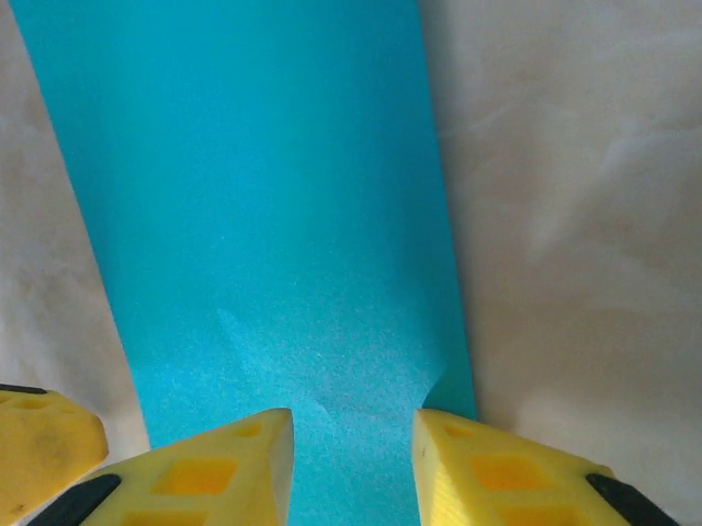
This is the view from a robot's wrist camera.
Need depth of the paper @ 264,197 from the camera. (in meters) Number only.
0.107
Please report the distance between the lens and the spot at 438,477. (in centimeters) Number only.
6.9
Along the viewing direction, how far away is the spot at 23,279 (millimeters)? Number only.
202
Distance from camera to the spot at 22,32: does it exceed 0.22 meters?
No
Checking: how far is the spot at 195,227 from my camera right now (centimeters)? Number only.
12.5
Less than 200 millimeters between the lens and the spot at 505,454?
Yes
